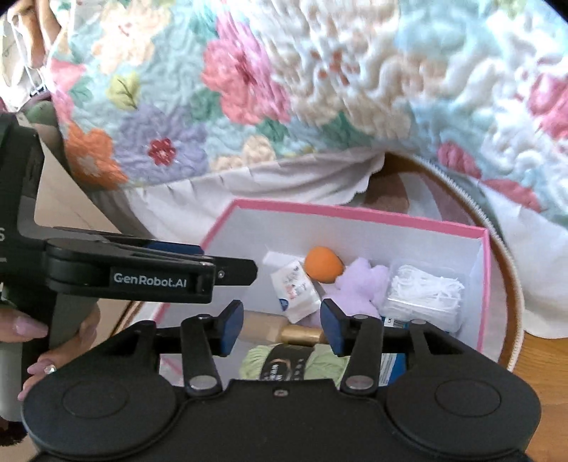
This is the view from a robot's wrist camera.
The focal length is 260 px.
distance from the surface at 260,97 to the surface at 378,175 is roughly 184 millimetres
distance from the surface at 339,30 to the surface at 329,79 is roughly 51 millimetres
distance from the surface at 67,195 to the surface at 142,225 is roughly 168 millimetres
